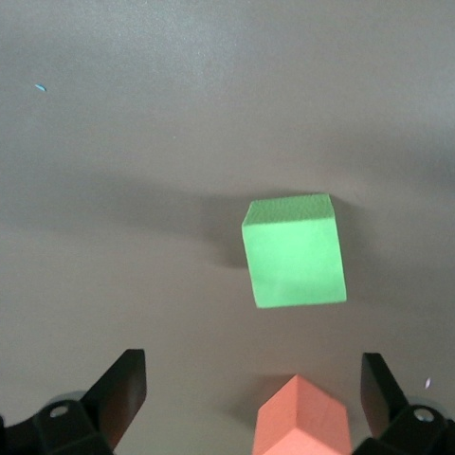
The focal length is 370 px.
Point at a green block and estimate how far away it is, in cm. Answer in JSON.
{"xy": [289, 232], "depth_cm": 22.8}
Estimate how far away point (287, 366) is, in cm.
34.0
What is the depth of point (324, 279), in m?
0.237
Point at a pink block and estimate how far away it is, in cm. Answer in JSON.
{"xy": [302, 421], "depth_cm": 30.1}
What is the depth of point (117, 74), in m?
0.256
